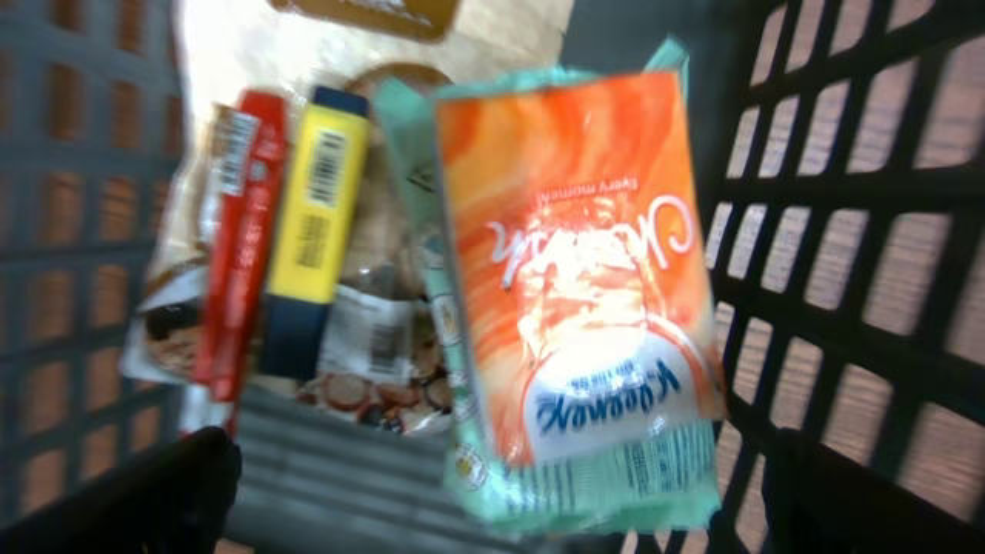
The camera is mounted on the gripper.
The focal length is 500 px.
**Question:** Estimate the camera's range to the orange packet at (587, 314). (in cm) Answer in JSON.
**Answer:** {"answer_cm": 10.4}

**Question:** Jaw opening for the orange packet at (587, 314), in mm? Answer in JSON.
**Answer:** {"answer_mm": 51}

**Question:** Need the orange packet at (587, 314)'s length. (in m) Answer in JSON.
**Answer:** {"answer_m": 0.075}

